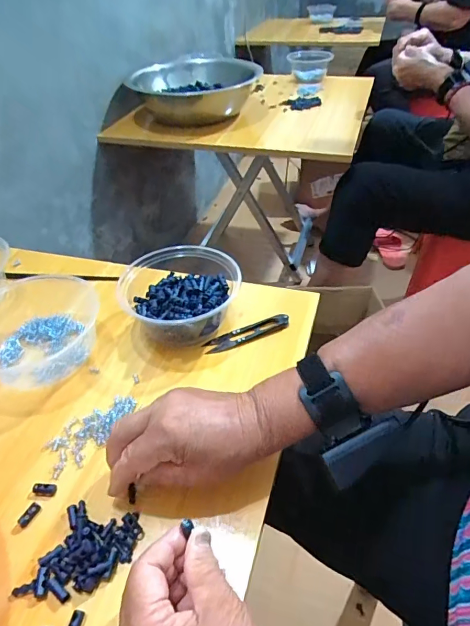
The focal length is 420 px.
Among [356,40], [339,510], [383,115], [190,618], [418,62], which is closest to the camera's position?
[190,618]

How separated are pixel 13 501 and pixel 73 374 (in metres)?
0.133

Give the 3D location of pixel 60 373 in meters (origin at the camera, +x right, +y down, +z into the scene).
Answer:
(-0.184, 0.064, 0.444)

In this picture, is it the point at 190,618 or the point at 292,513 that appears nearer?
the point at 190,618

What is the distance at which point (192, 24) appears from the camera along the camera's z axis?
120.9 cm

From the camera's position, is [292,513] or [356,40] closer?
[292,513]

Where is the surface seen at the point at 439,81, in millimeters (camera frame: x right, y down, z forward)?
(429, -483, 877)

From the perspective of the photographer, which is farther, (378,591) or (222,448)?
(378,591)

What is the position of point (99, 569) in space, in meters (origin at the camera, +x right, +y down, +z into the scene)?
(-0.097, 0.185, 0.300)

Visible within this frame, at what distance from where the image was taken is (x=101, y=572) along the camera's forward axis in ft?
0.985

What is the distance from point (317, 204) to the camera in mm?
1547

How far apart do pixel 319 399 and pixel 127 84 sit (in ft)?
2.969

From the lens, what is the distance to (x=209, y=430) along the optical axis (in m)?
0.308

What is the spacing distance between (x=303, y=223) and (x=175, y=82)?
62.0 centimetres

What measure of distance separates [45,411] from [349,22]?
199.2cm

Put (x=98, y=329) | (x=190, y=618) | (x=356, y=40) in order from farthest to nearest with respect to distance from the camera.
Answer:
(x=356, y=40)
(x=98, y=329)
(x=190, y=618)

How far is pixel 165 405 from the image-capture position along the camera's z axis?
1.055 feet

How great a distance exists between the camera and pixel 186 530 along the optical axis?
11.26 inches

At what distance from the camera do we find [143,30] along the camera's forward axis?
1047 mm

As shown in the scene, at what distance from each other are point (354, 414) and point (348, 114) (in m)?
0.974

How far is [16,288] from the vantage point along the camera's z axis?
54.2cm

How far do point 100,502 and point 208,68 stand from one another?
3.379 ft

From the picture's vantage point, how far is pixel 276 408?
0.321 m
